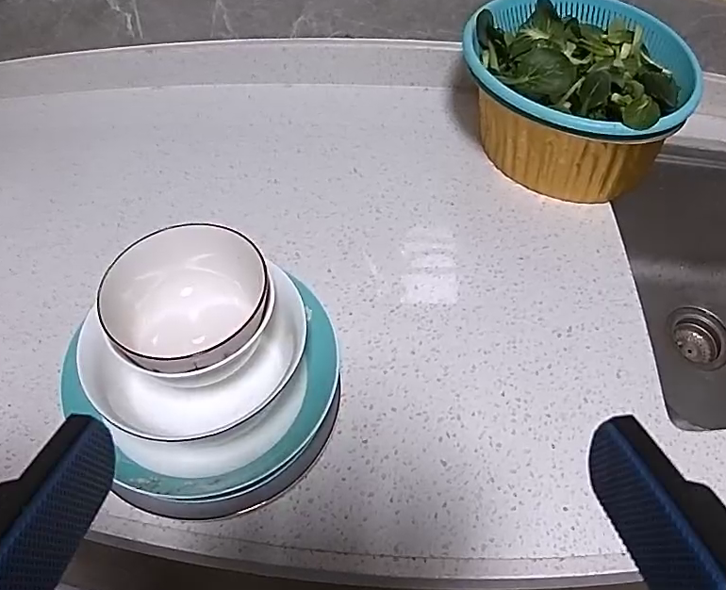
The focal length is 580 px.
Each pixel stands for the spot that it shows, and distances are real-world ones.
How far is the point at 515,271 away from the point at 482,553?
26.3 centimetres

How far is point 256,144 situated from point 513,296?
359mm

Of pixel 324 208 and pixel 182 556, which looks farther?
pixel 324 208

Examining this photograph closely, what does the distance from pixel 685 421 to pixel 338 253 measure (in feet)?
1.151

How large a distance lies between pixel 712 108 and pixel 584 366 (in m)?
0.524

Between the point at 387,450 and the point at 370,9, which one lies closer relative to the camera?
the point at 387,450

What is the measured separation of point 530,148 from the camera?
558 millimetres

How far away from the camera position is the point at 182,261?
39.2cm

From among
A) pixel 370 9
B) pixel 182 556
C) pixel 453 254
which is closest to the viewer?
pixel 182 556

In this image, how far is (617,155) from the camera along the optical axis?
52.2 centimetres

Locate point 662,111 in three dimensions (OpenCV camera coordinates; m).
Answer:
(0.319, -0.187, 0.530)

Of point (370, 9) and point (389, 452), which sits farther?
point (370, 9)

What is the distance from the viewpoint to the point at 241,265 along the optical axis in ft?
1.267

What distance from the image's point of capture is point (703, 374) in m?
0.456

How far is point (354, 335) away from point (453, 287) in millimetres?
100

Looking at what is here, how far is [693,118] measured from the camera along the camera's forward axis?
705mm

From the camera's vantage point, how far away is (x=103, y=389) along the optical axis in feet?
1.196

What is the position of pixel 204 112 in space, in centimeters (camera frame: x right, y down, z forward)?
(-21.2, -24.1, 72.3)

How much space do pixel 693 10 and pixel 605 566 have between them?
696 millimetres

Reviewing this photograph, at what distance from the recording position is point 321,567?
1.189 ft

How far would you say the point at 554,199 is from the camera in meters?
0.588

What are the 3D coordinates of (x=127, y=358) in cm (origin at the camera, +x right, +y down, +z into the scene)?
(-15.0, 4.3, 34.7)

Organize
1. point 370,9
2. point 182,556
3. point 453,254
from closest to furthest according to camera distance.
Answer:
point 182,556
point 453,254
point 370,9
